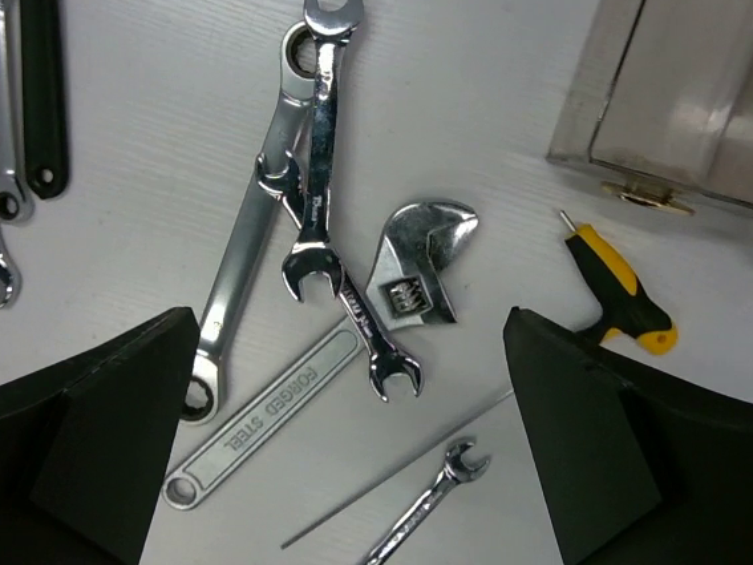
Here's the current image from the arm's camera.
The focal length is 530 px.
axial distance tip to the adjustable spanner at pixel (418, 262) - 3.4 in
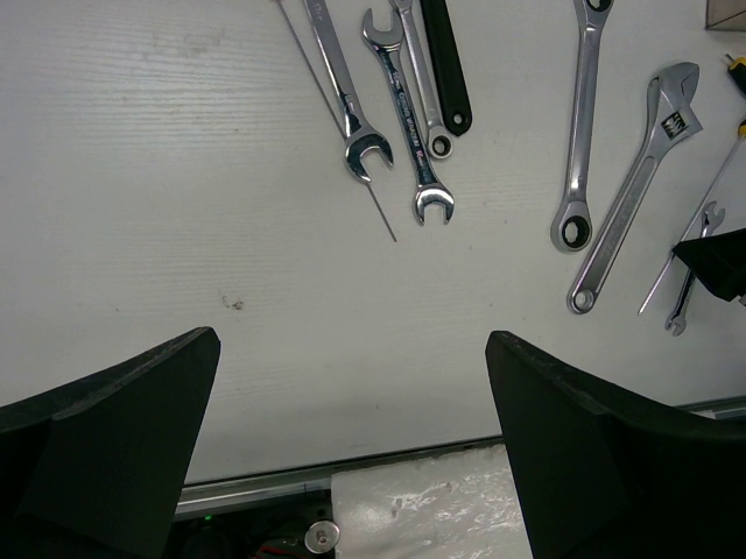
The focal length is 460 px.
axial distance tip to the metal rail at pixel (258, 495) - 0.8 in
